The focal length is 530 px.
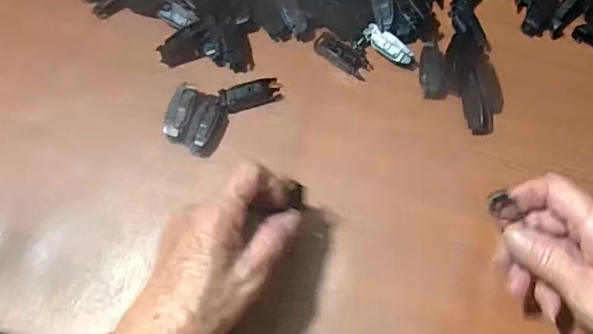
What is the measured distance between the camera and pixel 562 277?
10.84 inches

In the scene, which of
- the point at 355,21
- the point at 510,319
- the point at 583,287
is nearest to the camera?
the point at 583,287

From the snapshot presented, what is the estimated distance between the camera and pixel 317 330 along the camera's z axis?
38.0cm

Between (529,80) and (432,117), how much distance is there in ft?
0.308

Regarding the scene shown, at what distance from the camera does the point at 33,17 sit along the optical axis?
51.2 centimetres

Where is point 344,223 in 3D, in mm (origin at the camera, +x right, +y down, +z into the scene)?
(38, 43, 407)

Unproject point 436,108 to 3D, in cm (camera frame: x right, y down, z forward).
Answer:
(11.9, -4.9, 43.8)

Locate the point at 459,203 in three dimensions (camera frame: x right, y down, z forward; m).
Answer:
(0.127, 0.029, 0.402)

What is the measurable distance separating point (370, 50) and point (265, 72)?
9.2 cm

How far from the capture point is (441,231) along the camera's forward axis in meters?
0.394

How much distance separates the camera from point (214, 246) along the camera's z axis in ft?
1.011

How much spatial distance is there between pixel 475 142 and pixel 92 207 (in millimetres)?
308

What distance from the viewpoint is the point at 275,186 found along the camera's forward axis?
351mm

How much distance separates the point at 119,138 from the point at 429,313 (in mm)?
284

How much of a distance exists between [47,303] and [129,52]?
21.6cm

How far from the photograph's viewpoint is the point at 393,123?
1.425ft

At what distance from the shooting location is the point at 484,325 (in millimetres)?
368

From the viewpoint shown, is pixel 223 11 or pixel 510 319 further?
pixel 223 11

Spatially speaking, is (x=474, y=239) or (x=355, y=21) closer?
(x=474, y=239)

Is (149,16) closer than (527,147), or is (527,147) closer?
(527,147)

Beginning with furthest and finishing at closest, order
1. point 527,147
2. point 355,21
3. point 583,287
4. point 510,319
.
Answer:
point 355,21
point 527,147
point 510,319
point 583,287

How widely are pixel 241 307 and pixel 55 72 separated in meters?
0.301

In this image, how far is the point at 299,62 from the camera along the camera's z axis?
45.9 cm
